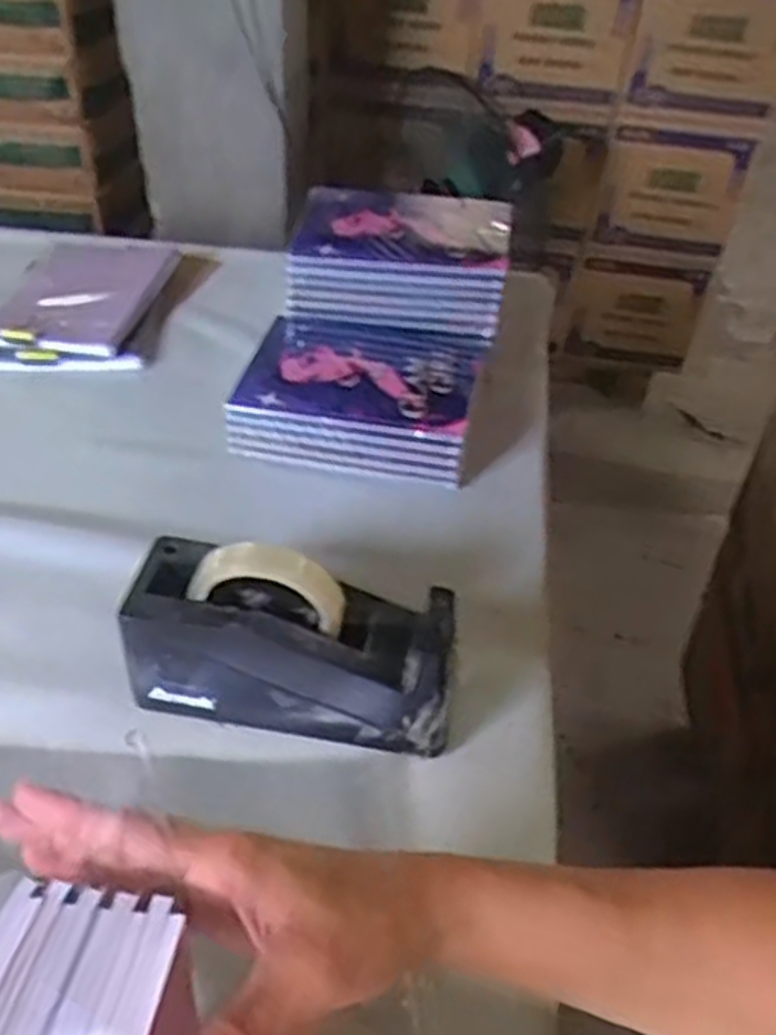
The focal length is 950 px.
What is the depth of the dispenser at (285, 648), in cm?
58.8
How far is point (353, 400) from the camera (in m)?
0.807
